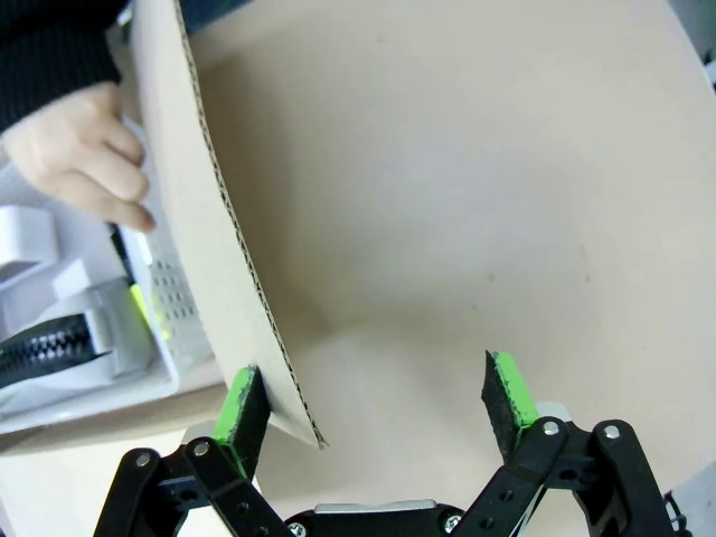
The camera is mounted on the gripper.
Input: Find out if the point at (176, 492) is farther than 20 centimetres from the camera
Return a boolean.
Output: false
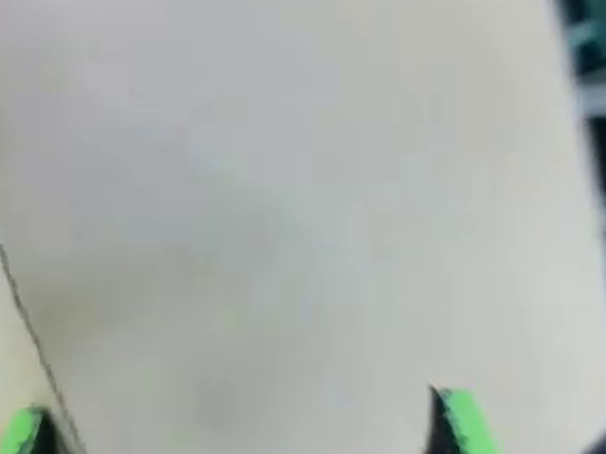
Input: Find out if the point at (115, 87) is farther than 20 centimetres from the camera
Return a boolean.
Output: true
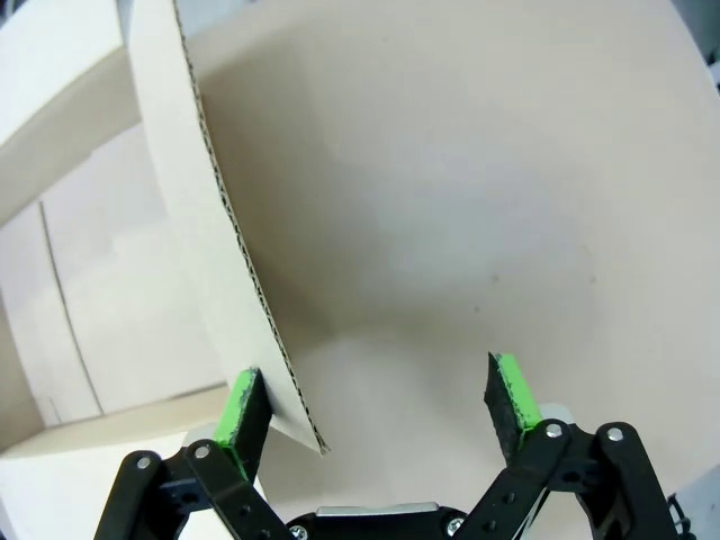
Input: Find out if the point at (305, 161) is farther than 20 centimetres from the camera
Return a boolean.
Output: true
